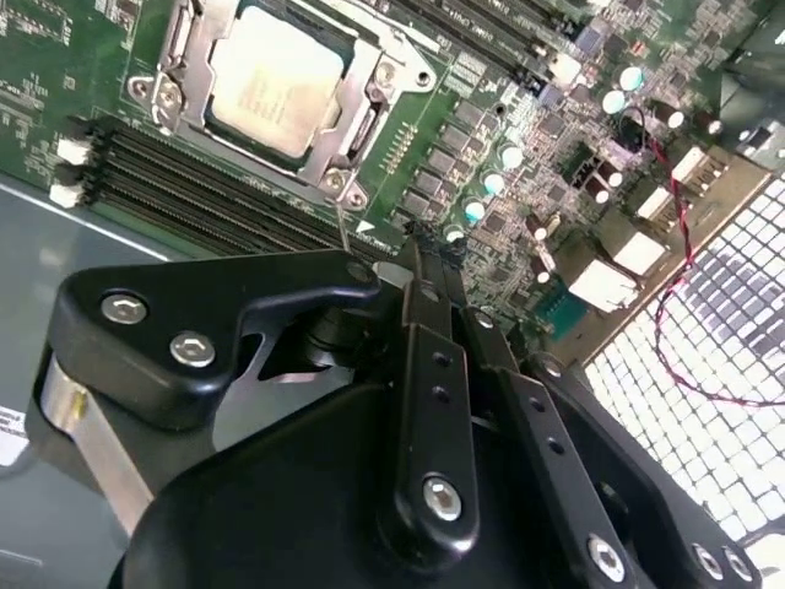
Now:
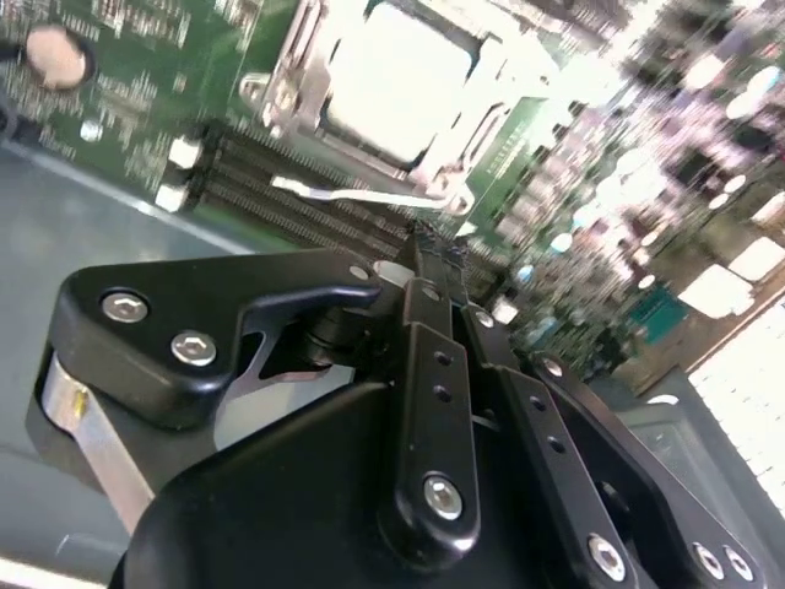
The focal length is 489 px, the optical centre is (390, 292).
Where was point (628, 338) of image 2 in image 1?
[539, 333]
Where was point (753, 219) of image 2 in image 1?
[639, 213]
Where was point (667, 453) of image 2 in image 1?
hidden
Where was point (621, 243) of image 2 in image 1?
[519, 238]
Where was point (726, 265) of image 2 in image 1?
[611, 259]
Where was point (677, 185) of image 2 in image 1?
[565, 181]
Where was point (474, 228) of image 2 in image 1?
[373, 224]
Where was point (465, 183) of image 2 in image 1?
[356, 179]
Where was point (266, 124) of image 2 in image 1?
[157, 122]
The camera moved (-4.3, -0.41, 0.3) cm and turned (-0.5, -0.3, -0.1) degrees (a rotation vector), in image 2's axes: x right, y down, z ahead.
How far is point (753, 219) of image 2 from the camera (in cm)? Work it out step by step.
Match in image 1: (639, 213)
Lens distortion: small
Without the rotation = (639, 213) rotated by (0.5, 0.3, 0.1) degrees = (643, 209)
Shift in x = 643 − 753 = -110 px
Pixels from centre = 643 − 390 = 253 px
Depth = (focal length × move right − pixels from centre × move ahead) / shift = (489 × (-4.3) − 253 × 0.3) / (-110) = (-2102.7 − 75.9) / (-110) = -2178.6 / (-110) = 19.8 cm
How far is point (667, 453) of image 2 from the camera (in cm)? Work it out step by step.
Match in image 1: hidden, so can't triangulate
Depth ≈ 18.2 cm
